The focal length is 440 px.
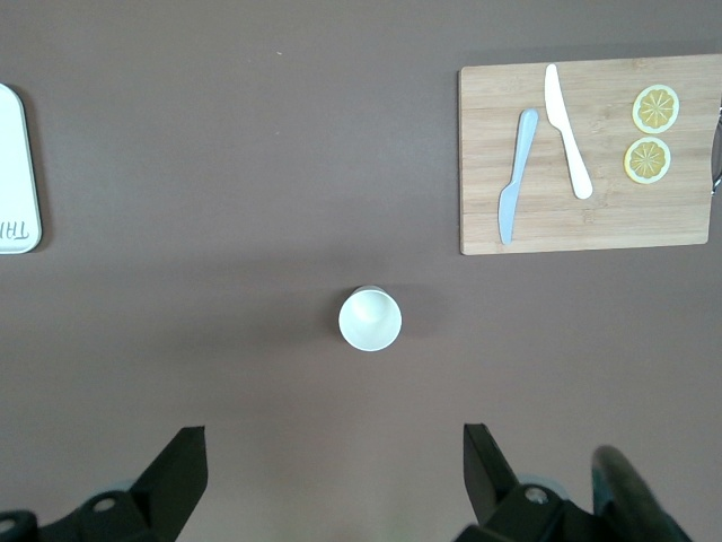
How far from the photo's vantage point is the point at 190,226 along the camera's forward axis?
595mm

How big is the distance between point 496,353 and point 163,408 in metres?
0.494

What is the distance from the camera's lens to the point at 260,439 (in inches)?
25.47

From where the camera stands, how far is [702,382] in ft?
2.074

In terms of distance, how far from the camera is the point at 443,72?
0.563 meters

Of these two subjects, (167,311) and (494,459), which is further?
(167,311)

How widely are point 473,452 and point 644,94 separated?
2.004 feet

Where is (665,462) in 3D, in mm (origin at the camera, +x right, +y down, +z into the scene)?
(456, 286, 654)

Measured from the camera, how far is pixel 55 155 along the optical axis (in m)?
0.578

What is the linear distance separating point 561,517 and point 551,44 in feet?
2.005

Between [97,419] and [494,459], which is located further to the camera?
[97,419]

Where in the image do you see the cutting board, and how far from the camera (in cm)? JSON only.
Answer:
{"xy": [586, 215], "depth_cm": 58.3}

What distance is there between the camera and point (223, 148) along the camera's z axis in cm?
57.8

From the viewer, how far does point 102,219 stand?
23.35 inches

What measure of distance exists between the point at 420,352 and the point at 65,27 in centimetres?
63.3

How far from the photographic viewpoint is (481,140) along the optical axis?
1.862 ft

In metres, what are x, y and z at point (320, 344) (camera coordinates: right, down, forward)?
(-0.061, 0.103, 0.623)

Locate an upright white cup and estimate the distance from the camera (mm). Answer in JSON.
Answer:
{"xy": [370, 320], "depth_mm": 593}

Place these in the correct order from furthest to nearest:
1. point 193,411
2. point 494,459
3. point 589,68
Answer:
point 193,411, point 589,68, point 494,459
